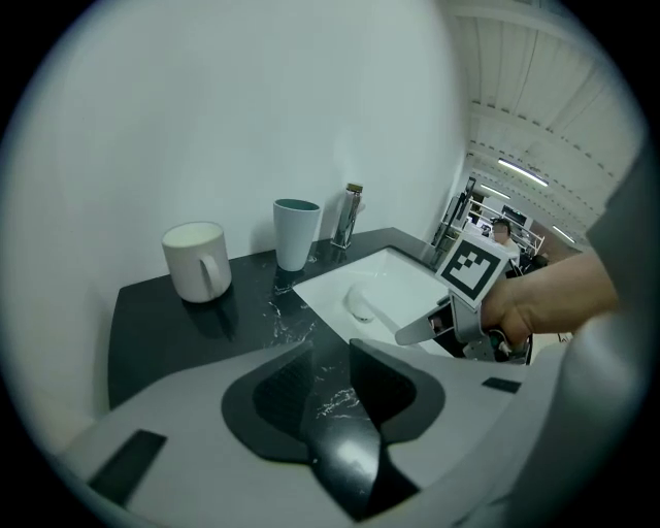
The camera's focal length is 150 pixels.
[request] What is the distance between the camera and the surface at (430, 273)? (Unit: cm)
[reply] 48.9
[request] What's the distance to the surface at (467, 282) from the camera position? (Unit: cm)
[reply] 15.5
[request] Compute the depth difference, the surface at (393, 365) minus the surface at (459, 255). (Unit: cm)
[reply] -10.7
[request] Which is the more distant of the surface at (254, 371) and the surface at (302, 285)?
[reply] surface at (302, 285)
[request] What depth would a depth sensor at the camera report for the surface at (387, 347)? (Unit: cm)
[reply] 8.5
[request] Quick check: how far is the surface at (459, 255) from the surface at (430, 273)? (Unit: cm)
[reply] 36.6
